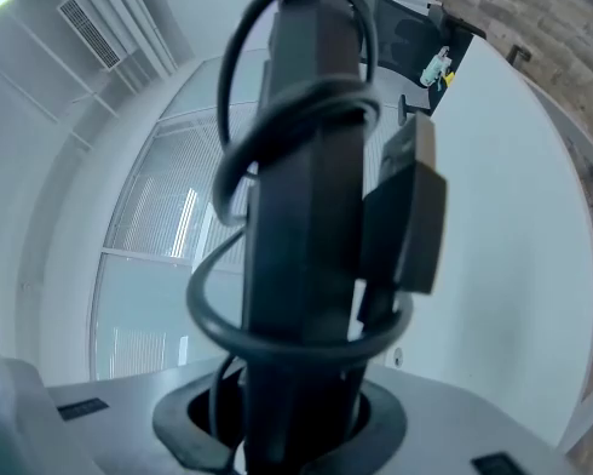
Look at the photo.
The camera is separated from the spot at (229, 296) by 65.9 centimetres.
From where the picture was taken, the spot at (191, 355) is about 57.9 centimetres away.
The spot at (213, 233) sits 75.4 centimetres from the camera.
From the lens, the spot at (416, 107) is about 81.6 centimetres away.
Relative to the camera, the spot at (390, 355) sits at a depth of 50.6 centimetres.
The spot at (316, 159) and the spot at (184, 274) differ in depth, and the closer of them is the spot at (316, 159).
